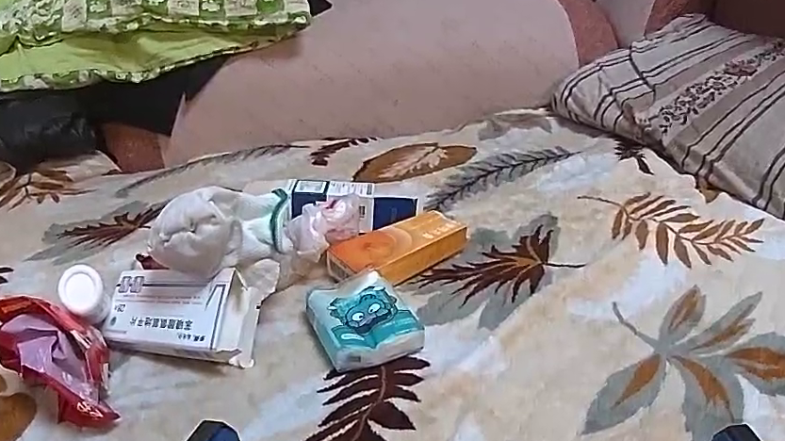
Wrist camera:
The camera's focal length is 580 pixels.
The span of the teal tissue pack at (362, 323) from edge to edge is 5.6 centimetres.
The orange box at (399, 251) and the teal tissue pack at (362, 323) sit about 8.8 centimetres from each other.
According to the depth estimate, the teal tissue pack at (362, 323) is 33.8 centimetres from the camera.
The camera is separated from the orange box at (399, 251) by 41.3 centimetres.
